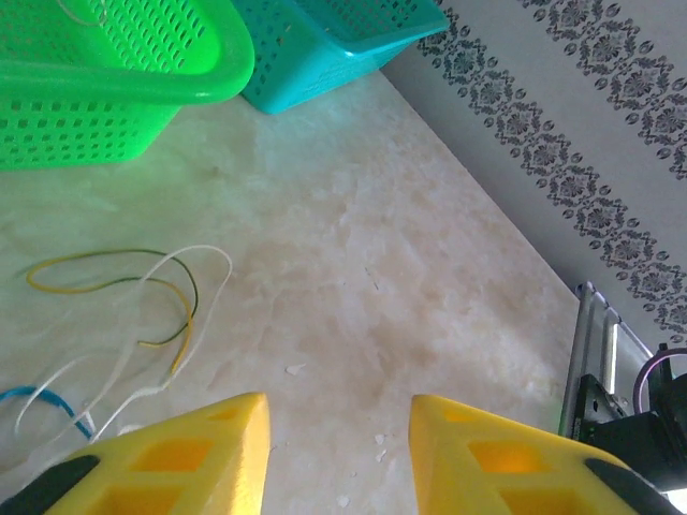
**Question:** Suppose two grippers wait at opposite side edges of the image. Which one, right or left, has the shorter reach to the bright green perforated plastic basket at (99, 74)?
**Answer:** Left.

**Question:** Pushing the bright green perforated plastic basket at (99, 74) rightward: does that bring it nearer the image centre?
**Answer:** Yes.

